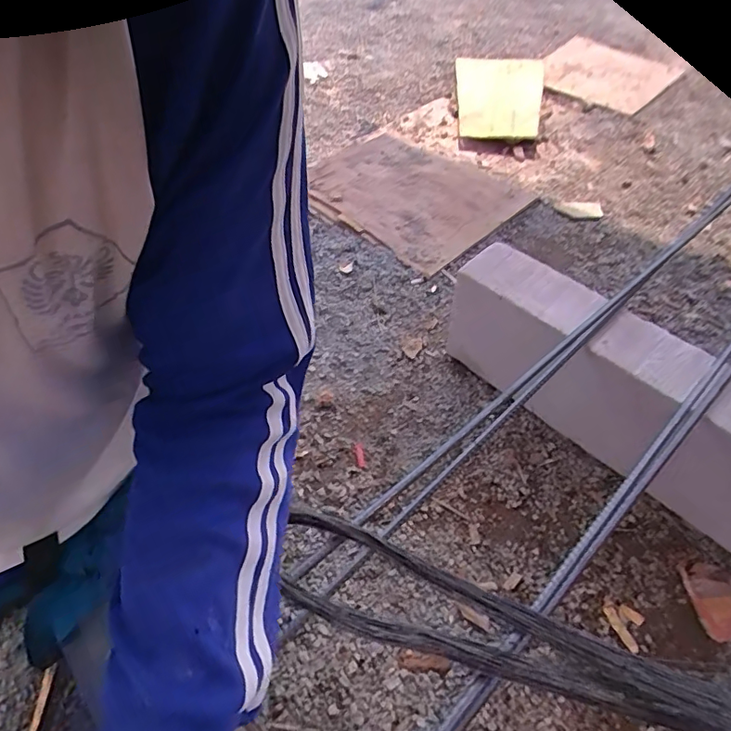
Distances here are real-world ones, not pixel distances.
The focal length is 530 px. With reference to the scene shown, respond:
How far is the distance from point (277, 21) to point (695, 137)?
3.593 feet

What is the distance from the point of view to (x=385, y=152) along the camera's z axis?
1219 millimetres

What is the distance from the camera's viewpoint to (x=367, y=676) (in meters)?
0.619

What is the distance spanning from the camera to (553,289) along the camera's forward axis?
0.701 meters

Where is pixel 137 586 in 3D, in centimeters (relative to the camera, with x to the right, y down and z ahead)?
(-12.7, 12.3, 29.3)

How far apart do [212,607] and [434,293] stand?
0.774m

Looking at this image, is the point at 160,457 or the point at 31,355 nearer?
the point at 31,355

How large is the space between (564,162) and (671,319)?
46.1 cm

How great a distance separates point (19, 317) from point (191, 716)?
203mm

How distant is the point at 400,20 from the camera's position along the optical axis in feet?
5.457

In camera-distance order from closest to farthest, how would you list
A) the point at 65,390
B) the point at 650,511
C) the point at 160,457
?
the point at 65,390
the point at 160,457
the point at 650,511

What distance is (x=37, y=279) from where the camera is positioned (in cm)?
20.8

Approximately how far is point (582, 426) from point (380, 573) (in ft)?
1.093

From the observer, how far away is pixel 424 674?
61.8cm

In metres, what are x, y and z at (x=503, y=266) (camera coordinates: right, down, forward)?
(0.191, -0.137, 0.730)

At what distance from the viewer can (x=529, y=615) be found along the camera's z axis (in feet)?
1.330

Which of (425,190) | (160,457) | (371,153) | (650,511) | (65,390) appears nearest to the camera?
(65,390)

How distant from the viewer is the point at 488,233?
3.429 ft

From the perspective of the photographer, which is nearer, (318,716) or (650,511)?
(318,716)

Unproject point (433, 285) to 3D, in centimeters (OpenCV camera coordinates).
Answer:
(12.7, -15.0, 98.5)

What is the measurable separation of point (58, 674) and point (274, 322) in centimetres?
58.5

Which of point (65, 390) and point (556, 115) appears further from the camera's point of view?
point (556, 115)

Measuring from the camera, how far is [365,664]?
62.6cm
